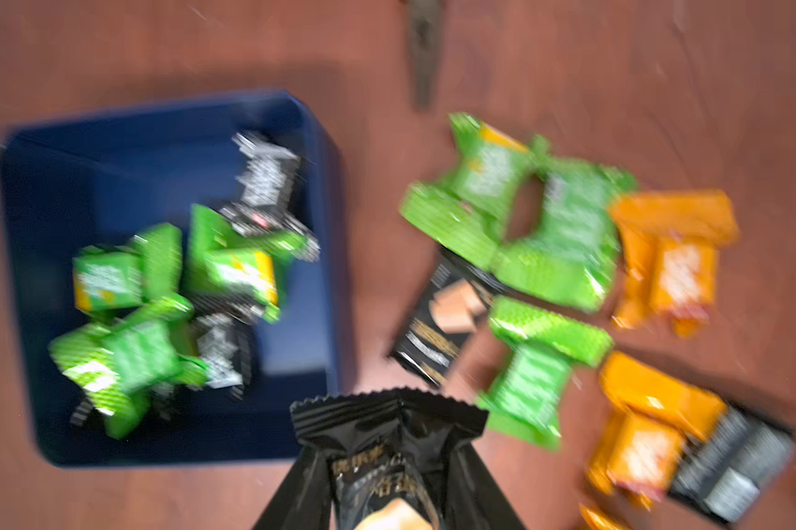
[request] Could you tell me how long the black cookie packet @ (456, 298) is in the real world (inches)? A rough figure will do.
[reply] About 3 inches, I think.
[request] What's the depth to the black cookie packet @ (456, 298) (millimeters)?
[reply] Somewhere near 202 millimeters.
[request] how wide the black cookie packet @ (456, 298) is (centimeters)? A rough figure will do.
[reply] 4 centimeters, roughly.
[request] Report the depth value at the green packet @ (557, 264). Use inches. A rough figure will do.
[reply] The camera is 8 inches from the green packet @ (557, 264).
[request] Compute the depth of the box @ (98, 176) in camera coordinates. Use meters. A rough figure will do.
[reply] 0.23 meters from the camera.
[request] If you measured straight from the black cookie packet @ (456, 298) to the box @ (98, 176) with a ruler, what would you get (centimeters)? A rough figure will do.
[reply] The distance is about 27 centimeters.
